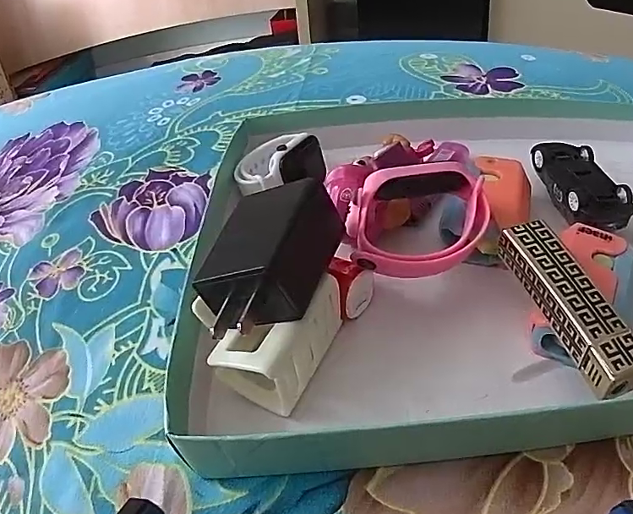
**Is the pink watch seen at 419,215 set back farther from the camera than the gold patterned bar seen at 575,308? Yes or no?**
yes

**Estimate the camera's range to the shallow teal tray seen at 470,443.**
15.8 cm

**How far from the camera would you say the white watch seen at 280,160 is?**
27.4 cm

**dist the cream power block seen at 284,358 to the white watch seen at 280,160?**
12.9 cm

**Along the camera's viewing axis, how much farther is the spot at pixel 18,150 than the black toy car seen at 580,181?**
19.9 cm

